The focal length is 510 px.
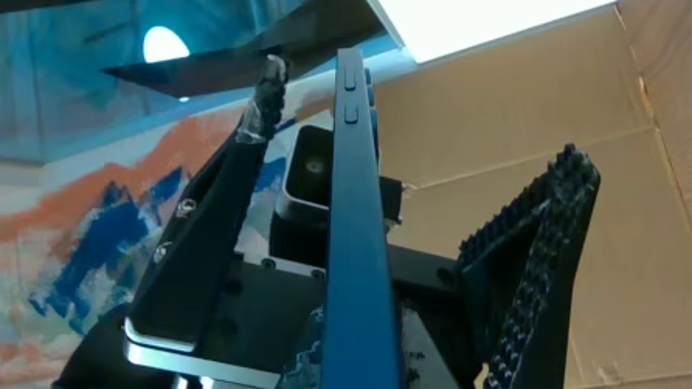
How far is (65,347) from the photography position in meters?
1.125

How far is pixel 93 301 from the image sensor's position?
3.653 feet

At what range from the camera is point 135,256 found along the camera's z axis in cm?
108.5

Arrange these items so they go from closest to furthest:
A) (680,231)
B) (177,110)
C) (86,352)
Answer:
(86,352) → (680,231) → (177,110)

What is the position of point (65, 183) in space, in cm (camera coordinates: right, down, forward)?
(-64.7, -2.6, 116.0)

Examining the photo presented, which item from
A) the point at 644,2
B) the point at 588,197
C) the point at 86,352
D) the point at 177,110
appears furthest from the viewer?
the point at 177,110

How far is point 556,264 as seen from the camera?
5.93 inches

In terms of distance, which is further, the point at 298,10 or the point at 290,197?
the point at 298,10

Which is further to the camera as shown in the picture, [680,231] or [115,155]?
[115,155]

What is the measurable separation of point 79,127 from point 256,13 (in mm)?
588

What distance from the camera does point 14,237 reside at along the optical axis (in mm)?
1187

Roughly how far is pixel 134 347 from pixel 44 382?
1230 millimetres

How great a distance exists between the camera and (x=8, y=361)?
3.830ft

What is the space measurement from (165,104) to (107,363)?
92.9 centimetres

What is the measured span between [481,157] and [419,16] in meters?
0.277

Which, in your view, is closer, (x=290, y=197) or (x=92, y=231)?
(x=290, y=197)

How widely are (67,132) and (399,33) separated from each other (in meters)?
0.791

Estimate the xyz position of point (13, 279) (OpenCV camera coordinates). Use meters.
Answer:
(-0.775, 0.197, 1.179)

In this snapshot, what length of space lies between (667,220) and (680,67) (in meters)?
0.268

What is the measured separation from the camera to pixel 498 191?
2.905 ft

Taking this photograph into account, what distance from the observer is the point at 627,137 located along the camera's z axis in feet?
2.685

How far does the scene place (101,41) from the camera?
0.786 metres

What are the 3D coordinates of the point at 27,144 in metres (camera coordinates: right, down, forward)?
(-0.740, -0.116, 1.157)
